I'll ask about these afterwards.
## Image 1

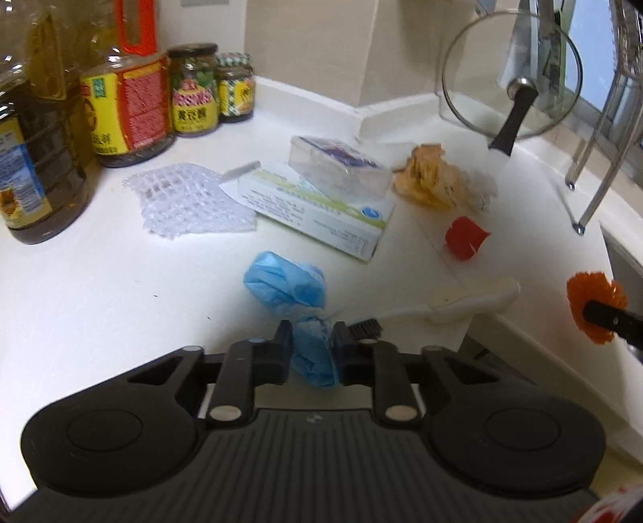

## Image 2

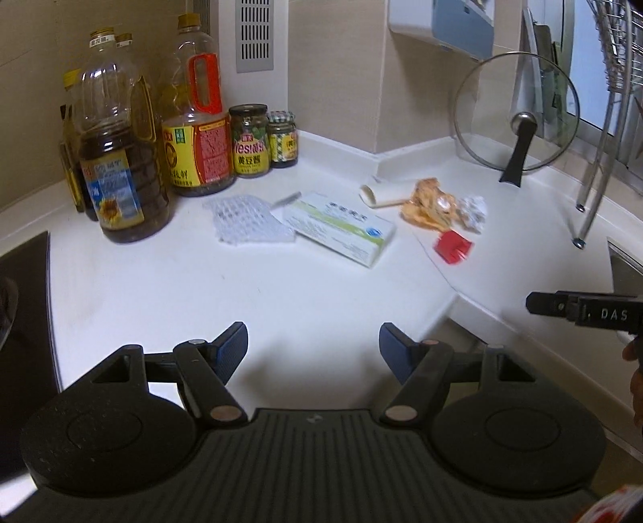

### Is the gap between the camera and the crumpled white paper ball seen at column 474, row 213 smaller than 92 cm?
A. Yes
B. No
A. Yes

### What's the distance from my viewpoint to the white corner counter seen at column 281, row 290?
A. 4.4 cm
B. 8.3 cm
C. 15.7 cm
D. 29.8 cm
D. 29.8 cm

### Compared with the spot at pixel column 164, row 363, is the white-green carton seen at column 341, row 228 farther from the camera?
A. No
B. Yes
B. Yes

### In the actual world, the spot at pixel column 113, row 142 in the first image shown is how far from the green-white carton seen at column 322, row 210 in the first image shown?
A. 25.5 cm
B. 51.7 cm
A. 25.5 cm

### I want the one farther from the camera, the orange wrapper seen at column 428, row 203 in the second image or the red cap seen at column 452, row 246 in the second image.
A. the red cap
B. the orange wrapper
B. the orange wrapper

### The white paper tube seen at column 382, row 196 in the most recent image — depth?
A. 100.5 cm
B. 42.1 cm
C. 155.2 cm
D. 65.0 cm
B. 42.1 cm

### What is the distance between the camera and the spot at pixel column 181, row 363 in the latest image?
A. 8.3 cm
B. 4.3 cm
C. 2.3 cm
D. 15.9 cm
A. 8.3 cm

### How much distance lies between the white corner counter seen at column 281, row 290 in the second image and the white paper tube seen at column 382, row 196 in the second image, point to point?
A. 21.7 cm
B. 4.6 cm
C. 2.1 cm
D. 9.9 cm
A. 21.7 cm

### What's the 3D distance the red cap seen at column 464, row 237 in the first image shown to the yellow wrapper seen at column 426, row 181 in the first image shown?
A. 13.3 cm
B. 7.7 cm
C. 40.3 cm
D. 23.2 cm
B. 7.7 cm

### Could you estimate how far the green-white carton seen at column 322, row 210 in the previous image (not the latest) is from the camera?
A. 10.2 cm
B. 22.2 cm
B. 22.2 cm

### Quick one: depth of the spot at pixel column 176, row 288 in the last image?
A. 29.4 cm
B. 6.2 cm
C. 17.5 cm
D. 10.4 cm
A. 29.4 cm

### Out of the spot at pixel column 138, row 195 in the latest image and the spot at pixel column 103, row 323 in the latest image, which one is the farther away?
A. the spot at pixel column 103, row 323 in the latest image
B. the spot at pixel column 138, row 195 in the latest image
B. the spot at pixel column 138, row 195 in the latest image

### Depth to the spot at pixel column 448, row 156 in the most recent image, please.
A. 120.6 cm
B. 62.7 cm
B. 62.7 cm

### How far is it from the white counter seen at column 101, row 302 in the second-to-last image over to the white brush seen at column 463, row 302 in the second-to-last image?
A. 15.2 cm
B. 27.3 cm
B. 27.3 cm

